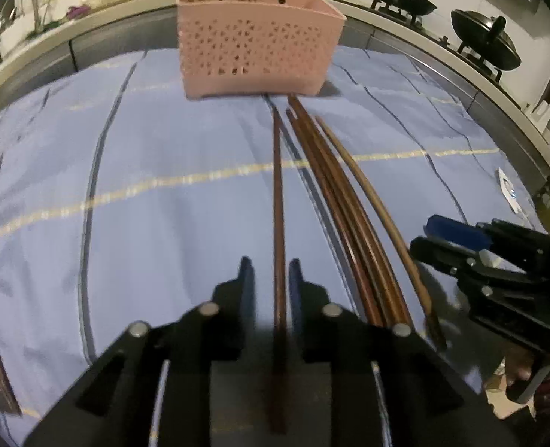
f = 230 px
<question>How far do you reckon the pink basket at (258, 47) is from the blue cloth at (152, 208)? Roughly is fine.</question>
<answer>Close to 17 centimetres.</answer>
<question>in the picture how much farther away the spot at (350, 121) is than the blue cloth at (152, 208)
Roughly is fine.</question>
<answer>Something like 9 centimetres.</answer>
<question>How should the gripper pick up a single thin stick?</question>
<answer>Pinch it gently near its middle</answer>
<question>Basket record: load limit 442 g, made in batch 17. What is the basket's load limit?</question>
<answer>The basket's load limit is 442 g.</answer>
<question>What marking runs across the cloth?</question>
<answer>Stripes</answer>
<question>Please report the distance between the lens and the pink basket at (258, 47). Roughly is fine.</question>
<answer>It's roughly 17 centimetres from the lens.</answer>
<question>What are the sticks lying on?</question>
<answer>A blue cloth with lines</answer>
